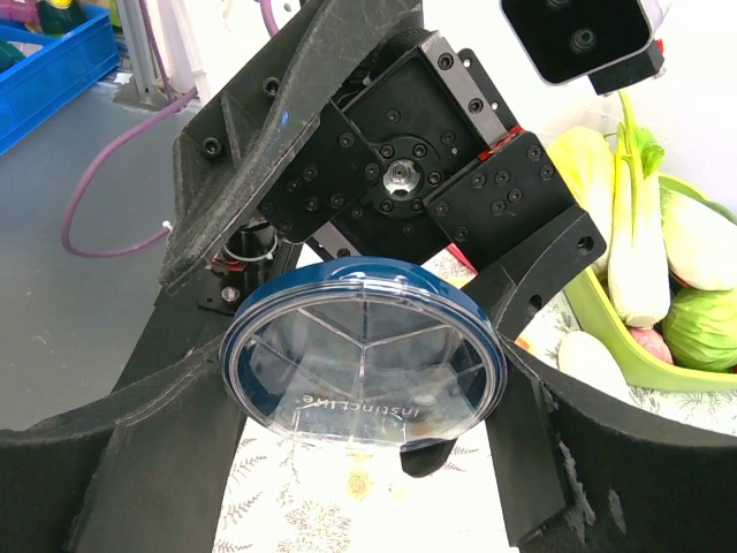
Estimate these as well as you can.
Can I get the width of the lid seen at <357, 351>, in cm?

6.7 cm

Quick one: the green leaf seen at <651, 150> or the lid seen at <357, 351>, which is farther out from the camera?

the green leaf

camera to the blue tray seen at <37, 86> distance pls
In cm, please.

62.3 cm

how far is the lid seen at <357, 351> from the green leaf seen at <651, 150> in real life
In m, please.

0.608 m

